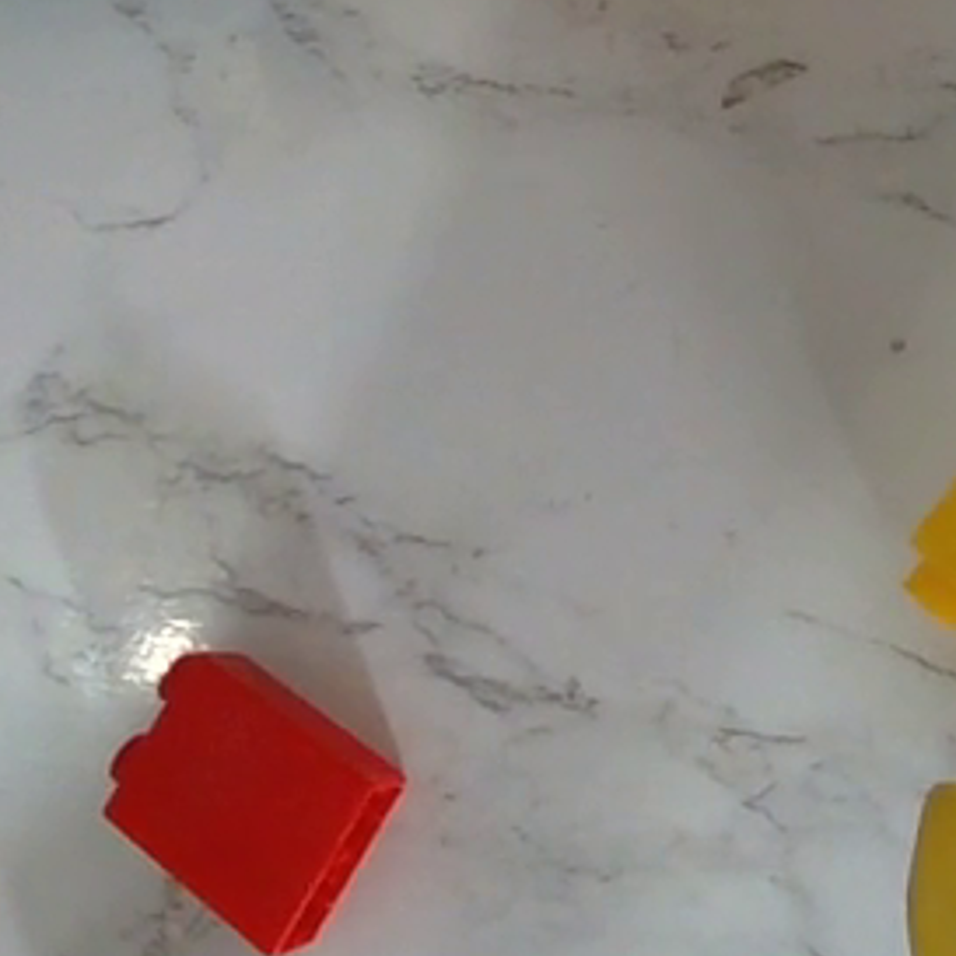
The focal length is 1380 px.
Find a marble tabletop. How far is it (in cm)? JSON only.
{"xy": [723, 169], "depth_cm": 23.0}
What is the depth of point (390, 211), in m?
0.250
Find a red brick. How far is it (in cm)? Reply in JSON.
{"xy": [253, 800], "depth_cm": 21.7}
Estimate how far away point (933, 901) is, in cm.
9.1
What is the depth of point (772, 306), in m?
0.222
